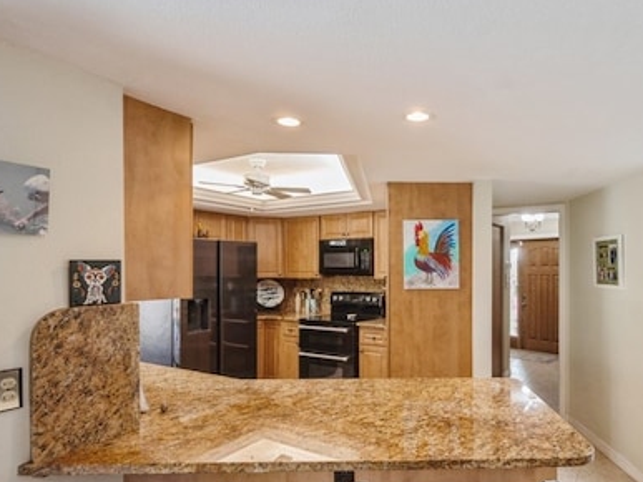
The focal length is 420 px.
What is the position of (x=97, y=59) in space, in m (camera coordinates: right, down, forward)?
(-0.64, -0.53, 1.45)

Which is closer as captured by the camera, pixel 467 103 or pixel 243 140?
pixel 467 103

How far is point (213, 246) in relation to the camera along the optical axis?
14.3 feet

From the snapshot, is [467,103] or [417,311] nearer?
[467,103]

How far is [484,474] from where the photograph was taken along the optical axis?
53.0 inches

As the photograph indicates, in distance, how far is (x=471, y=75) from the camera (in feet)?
4.43

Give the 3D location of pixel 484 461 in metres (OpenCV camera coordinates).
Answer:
(0.48, 0.64, 1.13)

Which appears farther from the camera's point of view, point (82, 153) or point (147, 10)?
point (82, 153)

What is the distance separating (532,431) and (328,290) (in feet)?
13.8

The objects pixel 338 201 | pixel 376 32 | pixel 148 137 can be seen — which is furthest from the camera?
pixel 338 201

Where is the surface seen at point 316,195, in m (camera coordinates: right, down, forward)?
(0.00, -0.46, 4.54)

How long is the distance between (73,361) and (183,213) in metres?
0.67

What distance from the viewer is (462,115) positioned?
1.73m

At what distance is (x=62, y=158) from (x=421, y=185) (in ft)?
7.66

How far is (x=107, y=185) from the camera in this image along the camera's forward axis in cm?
155

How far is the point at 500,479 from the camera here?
4.41 feet

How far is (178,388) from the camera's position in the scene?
2.13 meters

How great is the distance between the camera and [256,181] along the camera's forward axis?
350cm

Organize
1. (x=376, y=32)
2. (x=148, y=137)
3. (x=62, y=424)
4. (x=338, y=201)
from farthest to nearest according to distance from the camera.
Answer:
1. (x=338, y=201)
2. (x=148, y=137)
3. (x=62, y=424)
4. (x=376, y=32)

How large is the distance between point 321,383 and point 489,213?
1.84 m

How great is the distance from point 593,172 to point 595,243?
2.92 feet

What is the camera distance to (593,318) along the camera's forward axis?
10.5 ft

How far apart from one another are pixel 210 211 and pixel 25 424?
396 centimetres
